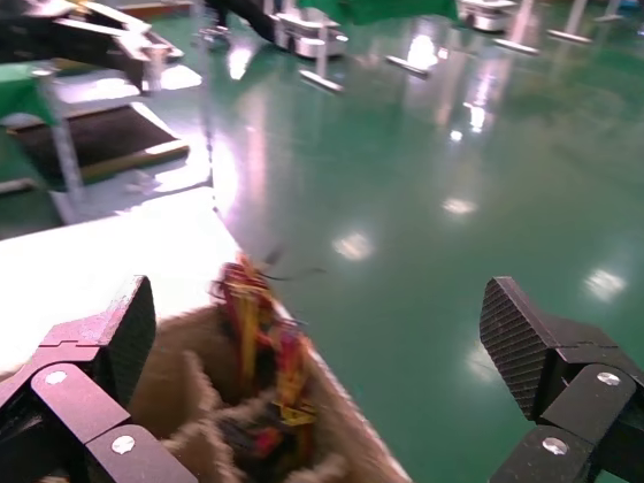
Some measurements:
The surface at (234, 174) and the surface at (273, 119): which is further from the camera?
surface at (273, 119)
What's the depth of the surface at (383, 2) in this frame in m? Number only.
3.08
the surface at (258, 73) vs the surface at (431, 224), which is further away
surface at (258, 73)
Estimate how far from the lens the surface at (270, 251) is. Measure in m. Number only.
2.06
